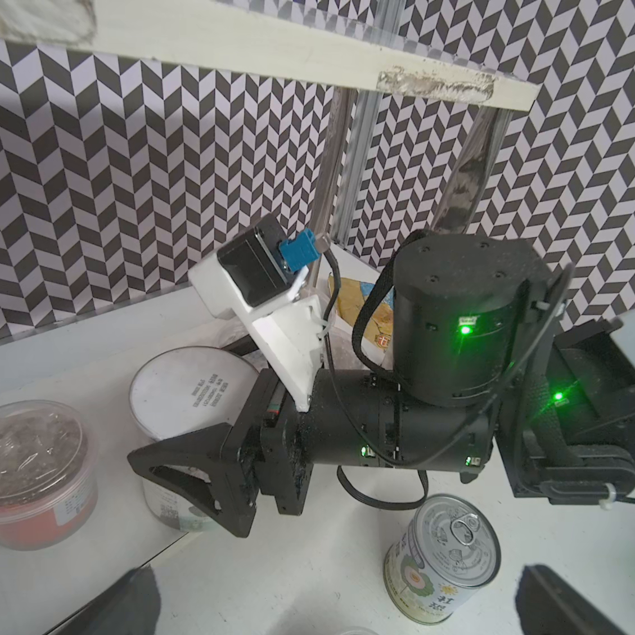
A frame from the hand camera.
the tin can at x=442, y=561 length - 10.6 cm
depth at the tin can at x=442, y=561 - 29.4 cm
